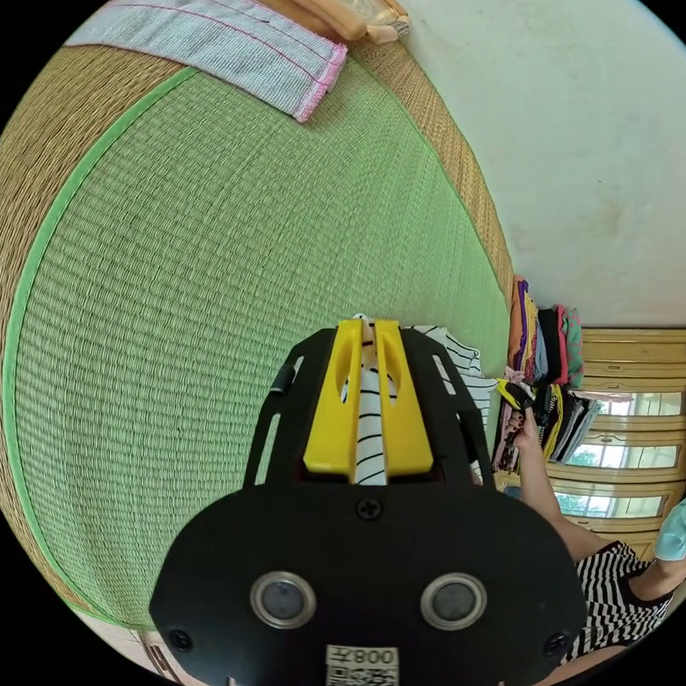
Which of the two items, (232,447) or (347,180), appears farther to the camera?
(347,180)

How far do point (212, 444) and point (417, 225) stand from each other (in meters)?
0.489

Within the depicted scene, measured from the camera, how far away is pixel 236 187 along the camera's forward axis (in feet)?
0.643

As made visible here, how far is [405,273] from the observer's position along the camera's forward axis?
1.335 feet

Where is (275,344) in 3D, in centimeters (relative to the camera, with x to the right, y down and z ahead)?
(-7.2, 0.2, 25.0)

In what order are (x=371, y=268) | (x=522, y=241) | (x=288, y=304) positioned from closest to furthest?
(x=288, y=304) → (x=371, y=268) → (x=522, y=241)

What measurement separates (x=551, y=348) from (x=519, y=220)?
3.660 ft

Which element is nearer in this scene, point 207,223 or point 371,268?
point 207,223

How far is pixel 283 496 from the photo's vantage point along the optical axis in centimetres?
5.3

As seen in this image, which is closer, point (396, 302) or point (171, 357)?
point (171, 357)

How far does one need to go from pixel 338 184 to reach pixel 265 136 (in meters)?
0.121

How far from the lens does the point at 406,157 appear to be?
39.0 centimetres

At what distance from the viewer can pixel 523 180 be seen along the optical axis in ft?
2.306

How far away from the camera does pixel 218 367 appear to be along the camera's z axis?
0.683ft

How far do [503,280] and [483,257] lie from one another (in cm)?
45.6

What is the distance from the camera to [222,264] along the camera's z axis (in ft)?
0.661

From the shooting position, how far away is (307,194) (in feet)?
0.834

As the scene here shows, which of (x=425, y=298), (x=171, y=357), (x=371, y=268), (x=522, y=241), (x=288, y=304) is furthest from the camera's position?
(x=522, y=241)

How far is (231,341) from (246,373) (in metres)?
0.035

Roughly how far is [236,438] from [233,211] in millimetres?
226

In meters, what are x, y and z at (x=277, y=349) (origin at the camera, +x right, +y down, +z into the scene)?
(-0.071, 0.007, 0.251)

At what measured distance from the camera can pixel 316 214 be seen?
10.52 inches

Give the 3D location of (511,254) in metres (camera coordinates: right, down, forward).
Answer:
(1.075, -0.564, 1.210)
